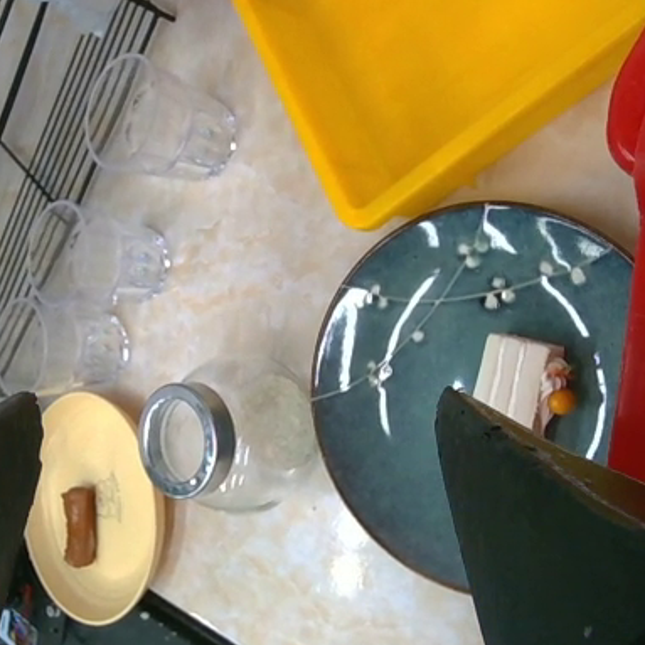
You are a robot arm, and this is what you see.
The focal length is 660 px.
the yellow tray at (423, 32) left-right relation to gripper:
Right.
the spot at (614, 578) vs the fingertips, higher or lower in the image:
Lower.
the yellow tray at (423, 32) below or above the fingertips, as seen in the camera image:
Above.
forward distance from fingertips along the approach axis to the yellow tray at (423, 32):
32.4cm.
